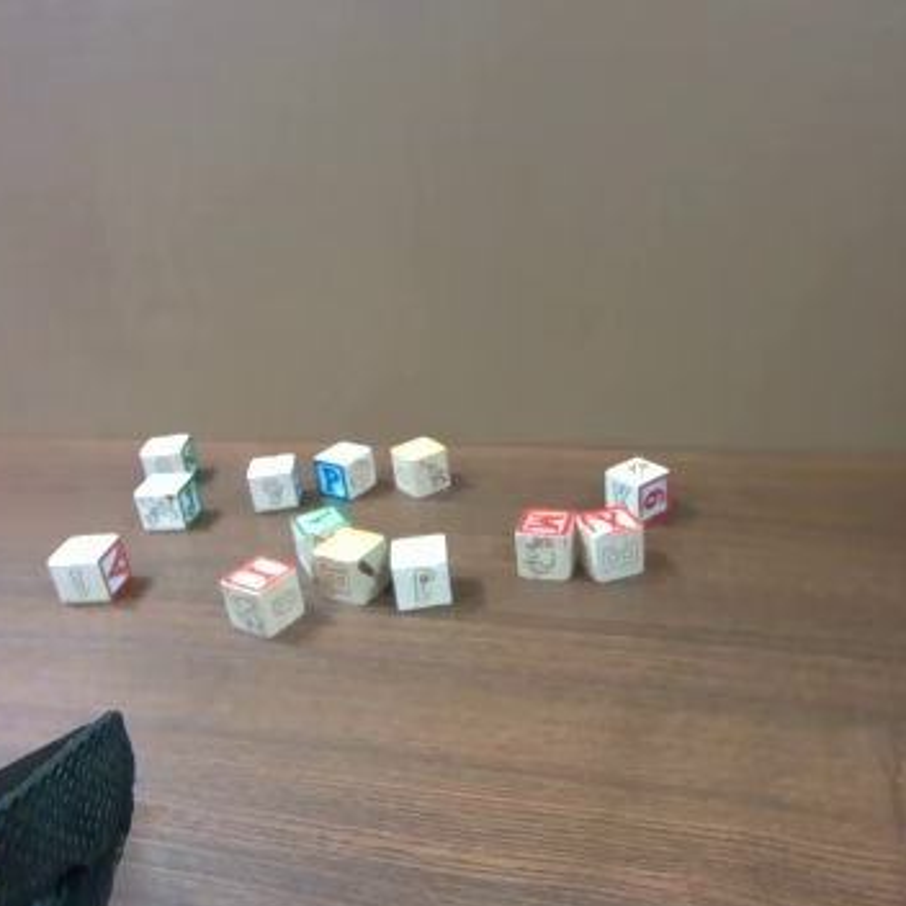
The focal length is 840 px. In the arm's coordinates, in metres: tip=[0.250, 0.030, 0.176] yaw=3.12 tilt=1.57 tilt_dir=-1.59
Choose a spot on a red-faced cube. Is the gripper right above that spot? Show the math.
Red-faced cube: pixel (546, 528)
Going straight down, the gripper lands: below the image
Gap right in the image ≈ -0.006 m
Gap up in the image ≈ 0.342 m
Image right, in the arm's axes = (cos(yaw), sin(yaw)) = (cos(3.12), sin(3.12)) = (-1.000, 0.022)
Image up, in the arm's axes = (-sin(yaw), cos(yaw)) = (-0.022, -1.000)
Move = gap right · image right + gap up · image up = -0.006 · (-1.000, 0.022) + 0.342 · (-0.022, -1.000) = (-0.002, -0.342) m
Target = tip + move = (0.250, 0.030) + (-0.002, -0.342) = (0.248, -0.312) m
Distance to move = √((-0.002)² + (-0.342)²) = 0.342 m
Lined up (within 0.02 m)? 0.342 ≥ 0.02, so no
